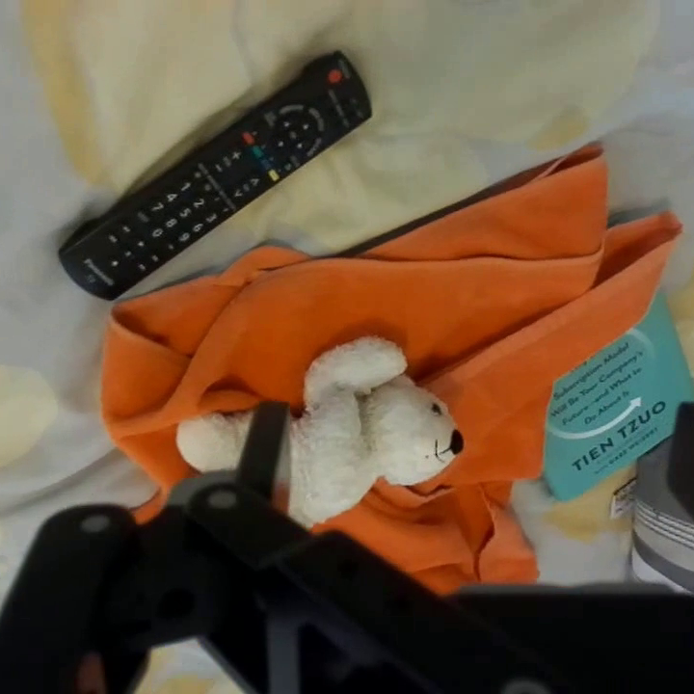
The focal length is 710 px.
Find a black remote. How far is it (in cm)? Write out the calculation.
Location: (217, 178)
Edges: (73, 281), (360, 76)
Size in the image = √((360 - 73)² + (281 - 76)²) = 353 px
Real size ≈ 21.8 cm
Distance = focal length · real size / size in the image = 710 · 21.8 / 353 = 43.8 cm
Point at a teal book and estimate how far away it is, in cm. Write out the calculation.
Location: (621, 405)
Edges: (543, 471), (681, 348)
Size in the image = √((681 - 543)² + (471 - 348)²) = 185 px
Real size ≈ 16.2 cm
Distance = focal length · real size / size in the image = 710 · 16.2 / 185 = 62.2 cm
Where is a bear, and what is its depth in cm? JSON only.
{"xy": [336, 440], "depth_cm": 45.5}
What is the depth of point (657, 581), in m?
0.734
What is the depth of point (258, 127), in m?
0.431
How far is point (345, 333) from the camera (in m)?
0.502
